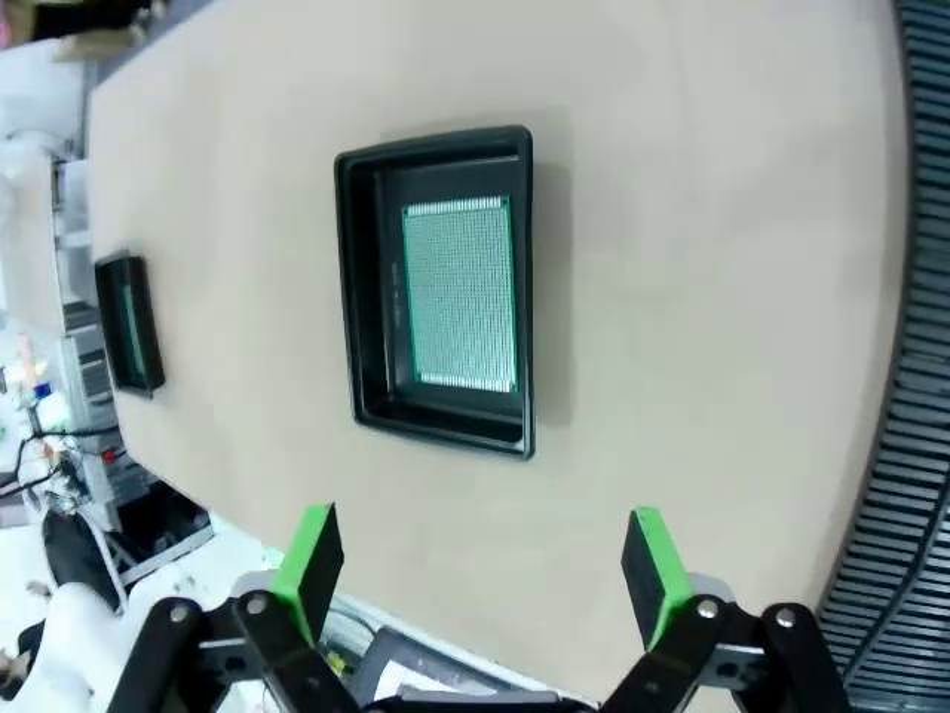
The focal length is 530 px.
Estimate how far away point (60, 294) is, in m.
1.25
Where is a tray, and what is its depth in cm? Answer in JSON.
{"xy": [446, 415], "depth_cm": 35.5}
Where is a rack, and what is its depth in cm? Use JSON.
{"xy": [898, 447], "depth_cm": 20.2}
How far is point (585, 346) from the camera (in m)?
0.30
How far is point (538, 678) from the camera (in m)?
0.39
